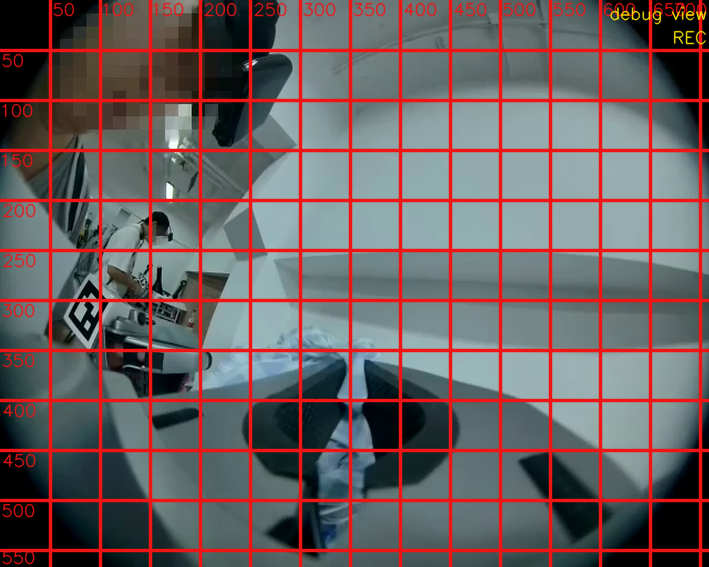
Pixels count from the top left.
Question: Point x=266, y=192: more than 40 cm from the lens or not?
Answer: Yes.

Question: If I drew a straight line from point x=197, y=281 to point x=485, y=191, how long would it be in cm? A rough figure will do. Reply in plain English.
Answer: Around 340 cm.

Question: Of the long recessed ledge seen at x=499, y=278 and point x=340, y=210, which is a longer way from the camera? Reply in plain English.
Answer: Point x=340, y=210 is the more distant one.

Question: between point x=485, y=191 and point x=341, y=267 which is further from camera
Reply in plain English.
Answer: Point x=341, y=267 lies farther out.

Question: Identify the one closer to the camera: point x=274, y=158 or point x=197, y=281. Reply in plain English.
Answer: Point x=274, y=158, it seems.

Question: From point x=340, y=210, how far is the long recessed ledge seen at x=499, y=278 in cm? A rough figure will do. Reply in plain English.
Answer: Close to 48 cm.

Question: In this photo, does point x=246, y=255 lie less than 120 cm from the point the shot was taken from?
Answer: Yes.

